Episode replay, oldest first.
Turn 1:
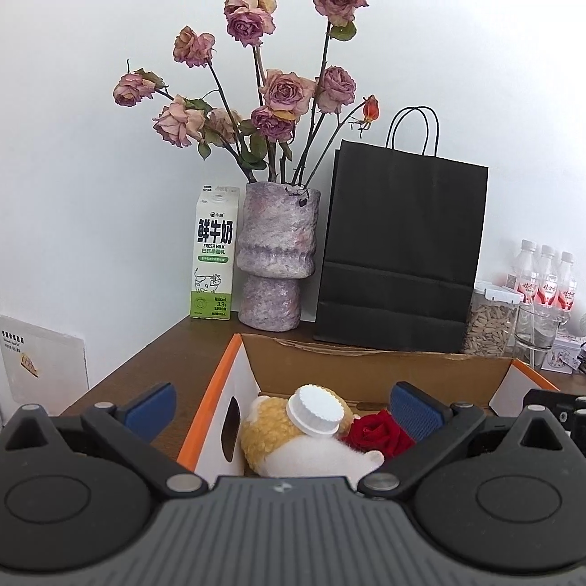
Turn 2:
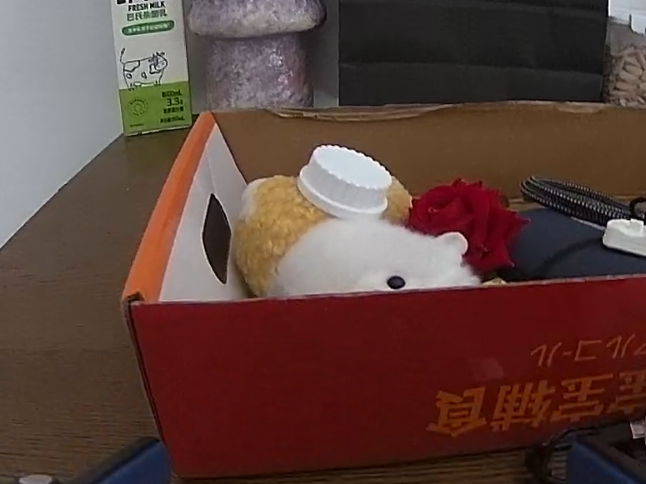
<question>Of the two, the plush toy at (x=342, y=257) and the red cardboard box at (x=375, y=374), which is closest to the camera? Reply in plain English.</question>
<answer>Should be the red cardboard box.</answer>
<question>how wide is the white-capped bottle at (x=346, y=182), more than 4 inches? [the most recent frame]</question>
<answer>No.</answer>
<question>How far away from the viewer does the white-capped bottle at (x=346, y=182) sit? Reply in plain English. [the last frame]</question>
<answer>Close to 10.1 inches.</answer>
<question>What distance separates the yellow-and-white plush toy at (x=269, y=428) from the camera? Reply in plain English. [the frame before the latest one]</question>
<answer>Roughly 8.6 inches.</answer>
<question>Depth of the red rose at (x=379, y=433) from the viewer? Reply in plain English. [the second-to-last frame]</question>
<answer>It's about 8.9 inches away.</answer>
